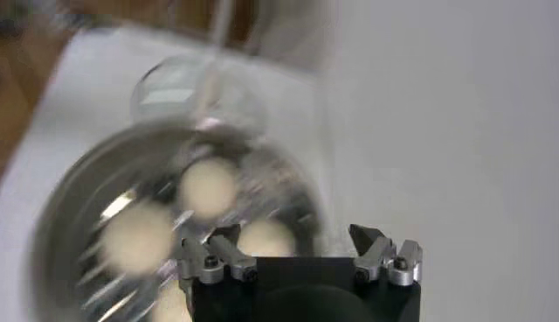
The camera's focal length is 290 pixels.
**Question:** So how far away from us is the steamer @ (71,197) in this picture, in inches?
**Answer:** 11.8 inches

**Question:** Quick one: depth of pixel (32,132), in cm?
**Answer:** 50.2 centimetres

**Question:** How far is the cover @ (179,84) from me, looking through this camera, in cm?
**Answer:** 65.8 centimetres

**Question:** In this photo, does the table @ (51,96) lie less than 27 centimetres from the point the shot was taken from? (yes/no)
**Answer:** No

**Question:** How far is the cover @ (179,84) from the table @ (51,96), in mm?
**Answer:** 241 millimetres

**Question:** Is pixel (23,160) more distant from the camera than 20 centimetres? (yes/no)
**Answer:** Yes

